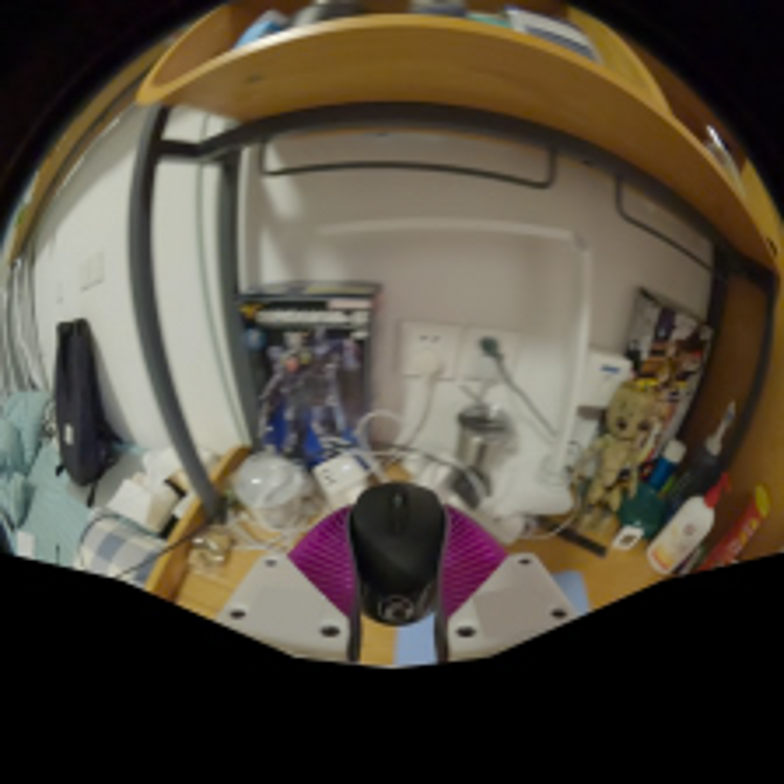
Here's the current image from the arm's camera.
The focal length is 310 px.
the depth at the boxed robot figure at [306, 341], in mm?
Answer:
around 385 mm
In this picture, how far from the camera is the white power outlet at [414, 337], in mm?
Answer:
around 448 mm
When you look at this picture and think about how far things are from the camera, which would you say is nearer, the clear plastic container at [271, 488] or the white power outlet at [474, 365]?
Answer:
the clear plastic container
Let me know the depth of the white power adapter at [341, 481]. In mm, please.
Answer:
around 424 mm
